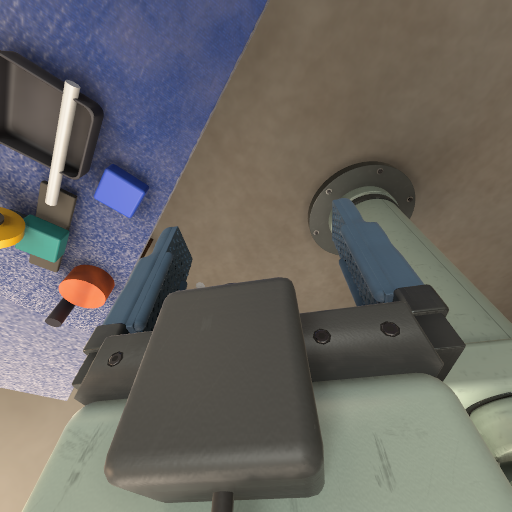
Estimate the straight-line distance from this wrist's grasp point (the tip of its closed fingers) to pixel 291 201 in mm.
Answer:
1030

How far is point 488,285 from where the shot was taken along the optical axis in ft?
4.963

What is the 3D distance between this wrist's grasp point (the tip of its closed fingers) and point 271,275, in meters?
1.293

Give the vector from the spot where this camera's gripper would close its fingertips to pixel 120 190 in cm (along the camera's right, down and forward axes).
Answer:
(-16.9, -6.6, 14.6)

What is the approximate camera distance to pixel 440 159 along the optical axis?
103.1 cm

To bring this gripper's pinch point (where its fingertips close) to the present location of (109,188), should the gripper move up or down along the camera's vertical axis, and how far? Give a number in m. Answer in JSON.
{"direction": "up", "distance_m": 0.068}

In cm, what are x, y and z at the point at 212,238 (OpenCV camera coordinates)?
(-22.6, -9.1, 127.2)

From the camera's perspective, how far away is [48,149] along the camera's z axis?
0.289m

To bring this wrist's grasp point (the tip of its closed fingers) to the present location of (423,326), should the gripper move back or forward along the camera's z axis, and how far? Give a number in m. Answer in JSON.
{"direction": "back", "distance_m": 0.083}

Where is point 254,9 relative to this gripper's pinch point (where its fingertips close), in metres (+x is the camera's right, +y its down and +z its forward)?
(-0.002, -0.207, 0.063)

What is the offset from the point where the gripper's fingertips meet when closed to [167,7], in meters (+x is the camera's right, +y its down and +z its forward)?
(-0.080, -0.207, 0.062)

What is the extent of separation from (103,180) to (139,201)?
0.147 ft

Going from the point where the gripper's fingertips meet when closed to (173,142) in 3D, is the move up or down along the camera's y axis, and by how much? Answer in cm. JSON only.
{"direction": "up", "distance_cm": 11.9}

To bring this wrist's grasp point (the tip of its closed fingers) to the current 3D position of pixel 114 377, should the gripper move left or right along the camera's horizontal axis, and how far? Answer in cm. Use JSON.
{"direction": "left", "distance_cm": 4.0}

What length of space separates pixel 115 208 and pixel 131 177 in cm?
4.7

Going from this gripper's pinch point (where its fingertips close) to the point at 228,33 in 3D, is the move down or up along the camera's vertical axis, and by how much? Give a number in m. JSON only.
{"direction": "up", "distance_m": 0.194}

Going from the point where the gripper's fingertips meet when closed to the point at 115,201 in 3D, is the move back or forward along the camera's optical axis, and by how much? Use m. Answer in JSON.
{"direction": "forward", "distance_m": 0.155}

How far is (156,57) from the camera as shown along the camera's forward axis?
0.791 feet

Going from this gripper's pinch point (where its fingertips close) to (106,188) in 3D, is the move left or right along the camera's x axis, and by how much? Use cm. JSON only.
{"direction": "left", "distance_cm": 18.5}

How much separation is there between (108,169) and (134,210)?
0.056 meters
